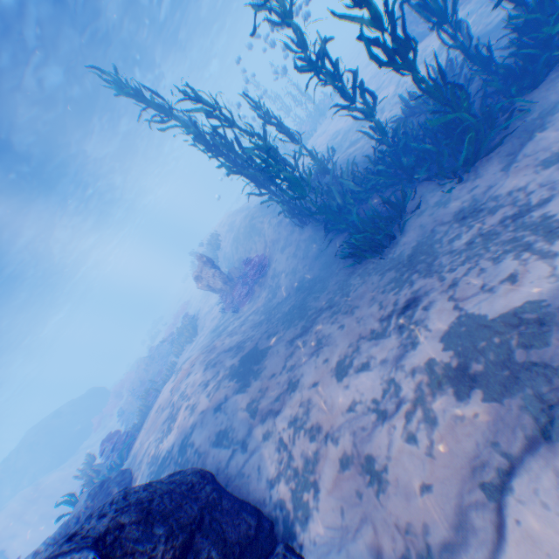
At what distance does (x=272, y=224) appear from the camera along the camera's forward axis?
13.0m

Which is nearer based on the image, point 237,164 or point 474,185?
point 474,185

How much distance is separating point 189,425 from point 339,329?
14.2 feet

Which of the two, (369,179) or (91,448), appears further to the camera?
(91,448)

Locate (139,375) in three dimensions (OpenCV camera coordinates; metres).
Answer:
(-10.63, 7.26, 21.20)

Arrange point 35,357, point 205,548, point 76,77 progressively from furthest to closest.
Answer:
point 35,357 > point 76,77 > point 205,548

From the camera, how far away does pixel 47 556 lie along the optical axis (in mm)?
2662

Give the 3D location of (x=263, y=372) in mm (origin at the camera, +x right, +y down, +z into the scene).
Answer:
(-359, 2067, 6211)

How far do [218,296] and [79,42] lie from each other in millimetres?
14819

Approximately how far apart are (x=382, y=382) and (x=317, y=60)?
7.68m

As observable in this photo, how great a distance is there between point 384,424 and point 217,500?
8.56 ft

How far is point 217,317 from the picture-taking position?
16328mm

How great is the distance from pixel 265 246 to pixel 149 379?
1152 cm

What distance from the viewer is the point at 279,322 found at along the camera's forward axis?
26.7 ft

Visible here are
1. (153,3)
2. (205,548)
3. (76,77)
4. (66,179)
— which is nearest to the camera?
(205,548)

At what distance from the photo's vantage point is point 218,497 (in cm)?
401

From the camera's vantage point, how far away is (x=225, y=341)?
9547 millimetres

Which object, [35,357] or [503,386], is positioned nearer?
[503,386]

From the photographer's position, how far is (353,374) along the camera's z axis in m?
4.26

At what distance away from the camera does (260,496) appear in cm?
431

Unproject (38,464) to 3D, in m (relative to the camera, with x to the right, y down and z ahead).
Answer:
(-23.08, 17.72, 26.81)

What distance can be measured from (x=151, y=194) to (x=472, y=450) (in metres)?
57.2

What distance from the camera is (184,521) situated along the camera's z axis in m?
3.28
